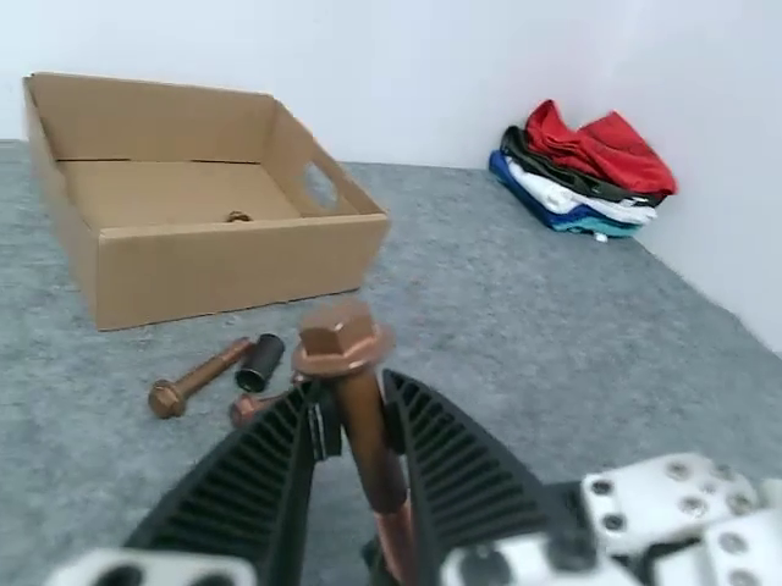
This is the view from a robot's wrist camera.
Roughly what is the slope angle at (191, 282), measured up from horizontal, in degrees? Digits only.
89
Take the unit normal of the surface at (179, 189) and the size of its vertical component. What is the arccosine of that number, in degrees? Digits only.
1
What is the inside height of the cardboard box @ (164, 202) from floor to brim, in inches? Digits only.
2.5
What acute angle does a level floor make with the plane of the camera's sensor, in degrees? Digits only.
55
